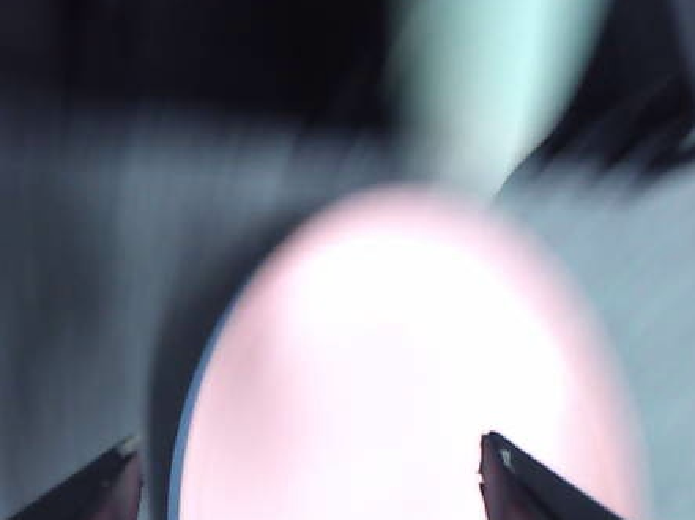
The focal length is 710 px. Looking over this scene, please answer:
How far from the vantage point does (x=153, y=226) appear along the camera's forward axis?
240mm

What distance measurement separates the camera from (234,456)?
0.23 metres

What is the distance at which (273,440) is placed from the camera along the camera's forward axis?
240 millimetres

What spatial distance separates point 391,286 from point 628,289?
165 millimetres

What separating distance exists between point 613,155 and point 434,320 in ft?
0.43

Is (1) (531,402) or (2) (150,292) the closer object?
(2) (150,292)

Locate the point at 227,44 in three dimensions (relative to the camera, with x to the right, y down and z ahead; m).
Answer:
(-0.043, -0.077, 0.259)

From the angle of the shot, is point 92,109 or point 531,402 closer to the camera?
point 92,109

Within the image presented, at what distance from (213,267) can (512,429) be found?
0.14 meters

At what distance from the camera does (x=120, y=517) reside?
0.11m

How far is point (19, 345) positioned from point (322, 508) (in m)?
0.11

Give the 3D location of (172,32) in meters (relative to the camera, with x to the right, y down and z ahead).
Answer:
(-0.060, -0.078, 0.247)

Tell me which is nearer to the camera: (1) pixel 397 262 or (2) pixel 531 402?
(1) pixel 397 262

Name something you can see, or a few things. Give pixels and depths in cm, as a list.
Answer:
- pink plate [397, 413]: 27.0 cm

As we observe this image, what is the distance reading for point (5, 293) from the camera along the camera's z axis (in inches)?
8.24

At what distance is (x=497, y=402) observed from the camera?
0.973ft

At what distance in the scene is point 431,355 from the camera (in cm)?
28.3

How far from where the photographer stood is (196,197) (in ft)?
0.83
